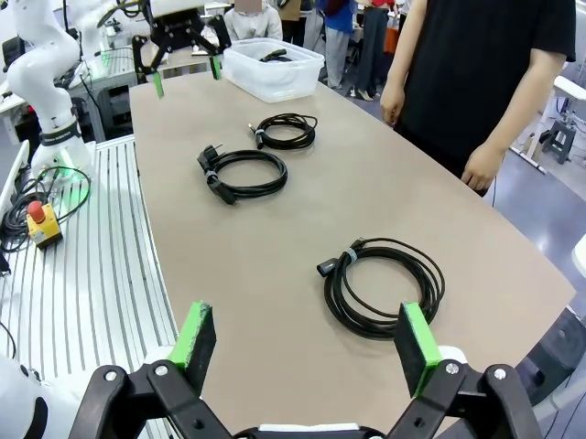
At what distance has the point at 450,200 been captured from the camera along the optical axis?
0.58 meters

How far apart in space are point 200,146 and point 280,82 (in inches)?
11.87

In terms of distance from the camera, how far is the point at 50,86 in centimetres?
64.0

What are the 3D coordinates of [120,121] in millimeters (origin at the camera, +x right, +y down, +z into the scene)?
(-1403, -853, 2312)

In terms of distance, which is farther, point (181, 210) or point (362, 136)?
point (362, 136)

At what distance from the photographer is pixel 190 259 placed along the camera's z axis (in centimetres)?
45.0

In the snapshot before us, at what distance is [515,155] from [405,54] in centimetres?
275.5

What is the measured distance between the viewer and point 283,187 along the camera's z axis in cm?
57.8

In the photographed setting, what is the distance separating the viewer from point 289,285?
426 mm

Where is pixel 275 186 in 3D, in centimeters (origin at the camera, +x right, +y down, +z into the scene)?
(-3.4, -7.0, 56.1)

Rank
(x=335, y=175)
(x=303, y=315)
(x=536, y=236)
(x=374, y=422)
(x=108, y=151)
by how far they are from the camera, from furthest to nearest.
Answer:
(x=536, y=236) → (x=108, y=151) → (x=335, y=175) → (x=303, y=315) → (x=374, y=422)

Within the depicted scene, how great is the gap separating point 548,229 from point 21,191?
300.7cm

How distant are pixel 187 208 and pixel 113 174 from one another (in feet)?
1.59

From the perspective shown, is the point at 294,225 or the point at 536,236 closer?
the point at 294,225

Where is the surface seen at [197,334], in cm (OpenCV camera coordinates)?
(-3.4, 3.8, 10.9)

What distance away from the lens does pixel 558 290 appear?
430mm

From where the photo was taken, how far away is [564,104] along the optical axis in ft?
10.06

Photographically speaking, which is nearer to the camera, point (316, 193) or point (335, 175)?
point (316, 193)

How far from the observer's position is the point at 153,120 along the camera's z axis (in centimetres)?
77.3

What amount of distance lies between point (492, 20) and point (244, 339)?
0.82 metres

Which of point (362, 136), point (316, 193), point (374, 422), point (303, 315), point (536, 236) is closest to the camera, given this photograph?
point (374, 422)

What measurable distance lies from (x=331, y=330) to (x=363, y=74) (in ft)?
11.32

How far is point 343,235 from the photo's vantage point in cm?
50.0
